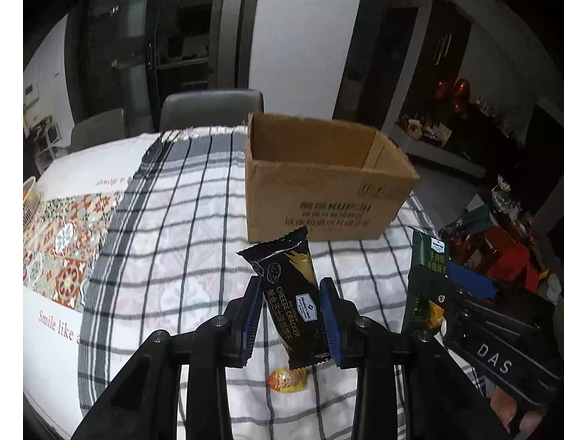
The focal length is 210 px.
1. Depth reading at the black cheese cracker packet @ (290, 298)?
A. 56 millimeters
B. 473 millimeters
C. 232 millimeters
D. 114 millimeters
D. 114 millimeters
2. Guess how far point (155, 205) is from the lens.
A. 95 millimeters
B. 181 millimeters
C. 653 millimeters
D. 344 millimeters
D. 344 millimeters
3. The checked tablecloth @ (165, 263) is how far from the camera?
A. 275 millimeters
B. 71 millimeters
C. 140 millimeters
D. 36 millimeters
A. 275 millimeters
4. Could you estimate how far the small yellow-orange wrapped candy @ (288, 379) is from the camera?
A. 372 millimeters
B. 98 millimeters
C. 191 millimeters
C. 191 millimeters
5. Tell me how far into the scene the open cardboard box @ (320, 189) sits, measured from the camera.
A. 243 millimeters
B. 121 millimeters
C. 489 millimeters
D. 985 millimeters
A. 243 millimeters
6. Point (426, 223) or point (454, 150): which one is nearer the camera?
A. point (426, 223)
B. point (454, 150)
A. point (426, 223)
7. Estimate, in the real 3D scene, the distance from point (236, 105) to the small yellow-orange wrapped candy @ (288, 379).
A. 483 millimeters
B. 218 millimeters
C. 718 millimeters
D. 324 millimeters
C. 718 millimeters
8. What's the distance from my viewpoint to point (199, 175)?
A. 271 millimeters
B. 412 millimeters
B. 412 millimeters
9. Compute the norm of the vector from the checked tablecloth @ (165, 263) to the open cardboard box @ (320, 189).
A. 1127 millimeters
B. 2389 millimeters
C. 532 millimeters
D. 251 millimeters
D. 251 millimeters
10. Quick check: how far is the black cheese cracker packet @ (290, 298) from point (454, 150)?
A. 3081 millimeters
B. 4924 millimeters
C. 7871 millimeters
A. 3081 millimeters
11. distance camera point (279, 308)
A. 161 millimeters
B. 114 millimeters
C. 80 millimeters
B. 114 millimeters
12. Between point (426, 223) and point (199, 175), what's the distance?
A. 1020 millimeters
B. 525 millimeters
B. 525 millimeters
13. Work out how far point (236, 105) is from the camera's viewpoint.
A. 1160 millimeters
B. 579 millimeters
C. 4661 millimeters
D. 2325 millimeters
B. 579 millimeters
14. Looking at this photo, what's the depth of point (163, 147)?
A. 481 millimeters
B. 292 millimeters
A. 481 millimeters
